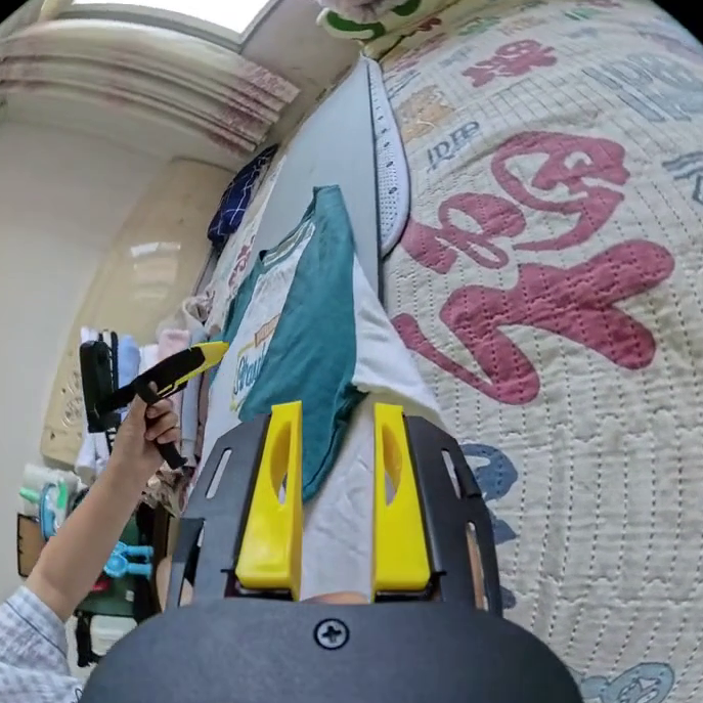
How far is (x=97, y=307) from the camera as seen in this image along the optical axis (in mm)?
1198

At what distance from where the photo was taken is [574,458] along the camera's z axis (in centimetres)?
11.7

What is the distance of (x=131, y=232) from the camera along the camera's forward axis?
1.396 m

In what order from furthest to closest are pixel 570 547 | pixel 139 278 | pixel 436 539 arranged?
pixel 139 278 → pixel 570 547 → pixel 436 539

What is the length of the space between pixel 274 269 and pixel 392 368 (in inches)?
13.85

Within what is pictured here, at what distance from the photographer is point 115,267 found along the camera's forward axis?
1.301m

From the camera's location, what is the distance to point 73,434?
0.965 meters

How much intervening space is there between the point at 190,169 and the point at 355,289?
2206 mm

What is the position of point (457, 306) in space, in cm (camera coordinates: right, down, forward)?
(7.9, -3.5, 21.2)

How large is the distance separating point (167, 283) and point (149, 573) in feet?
4.701

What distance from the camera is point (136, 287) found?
1.330 metres

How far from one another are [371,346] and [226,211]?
1556 mm

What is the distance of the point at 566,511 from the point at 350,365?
0.182m

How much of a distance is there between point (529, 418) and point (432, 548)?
12.3cm

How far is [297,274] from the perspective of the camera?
38.7cm

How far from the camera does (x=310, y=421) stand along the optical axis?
25.6cm

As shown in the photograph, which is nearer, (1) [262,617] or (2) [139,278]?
(1) [262,617]

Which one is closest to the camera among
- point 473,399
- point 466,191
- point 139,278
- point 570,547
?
point 570,547

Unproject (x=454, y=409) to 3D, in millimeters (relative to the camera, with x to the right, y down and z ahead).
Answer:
(70, 37, 186)

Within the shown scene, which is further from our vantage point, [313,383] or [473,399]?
[313,383]

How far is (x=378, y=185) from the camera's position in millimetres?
346

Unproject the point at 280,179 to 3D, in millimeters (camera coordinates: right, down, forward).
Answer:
(-222, -587, 886)
